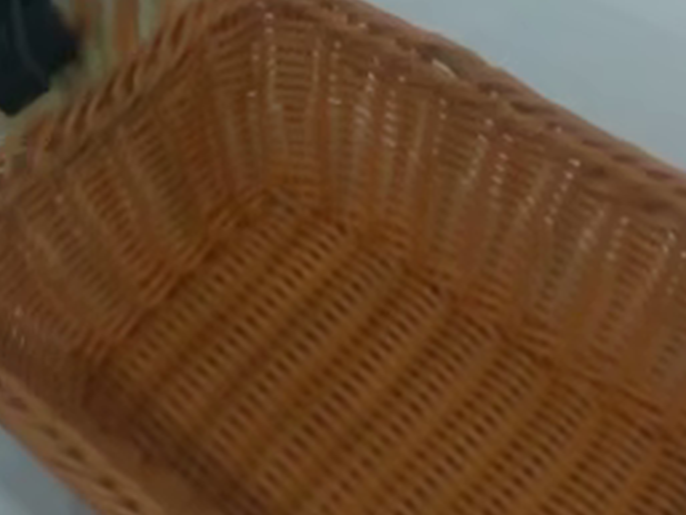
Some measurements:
> Depth to the spot at pixel (17, 52), please. Report lengths in centimeters. No need to be exact. Answer in a sentence.
The spot at pixel (17, 52) has a depth from the camera of 59 cm.
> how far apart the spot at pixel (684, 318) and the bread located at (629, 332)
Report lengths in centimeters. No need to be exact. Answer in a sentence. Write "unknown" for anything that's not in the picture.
unknown
> Find the real distance, not the image one, between the spot at pixel (62, 86) and the spot at pixel (206, 292). Report lengths in centimeters. No need to be exact. Answer in a sentence.
The segment joining the spot at pixel (62, 86) and the spot at pixel (206, 292) has a length of 10 cm.
